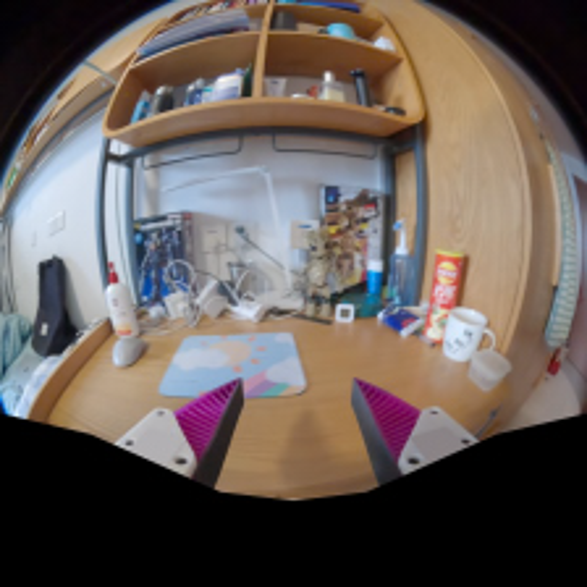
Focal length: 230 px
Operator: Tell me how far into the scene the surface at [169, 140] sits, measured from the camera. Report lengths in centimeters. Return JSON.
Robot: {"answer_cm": 45.1}
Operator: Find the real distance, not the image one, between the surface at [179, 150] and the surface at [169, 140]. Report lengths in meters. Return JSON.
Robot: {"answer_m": 0.122}
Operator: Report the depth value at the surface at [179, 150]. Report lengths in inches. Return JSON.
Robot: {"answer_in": 22.2}
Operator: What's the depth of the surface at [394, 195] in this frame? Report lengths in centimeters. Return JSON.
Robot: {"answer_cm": 65.8}
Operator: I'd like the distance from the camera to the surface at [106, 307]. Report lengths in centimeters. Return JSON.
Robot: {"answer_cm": 71.4}
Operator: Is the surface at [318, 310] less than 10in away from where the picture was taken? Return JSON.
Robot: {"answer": false}
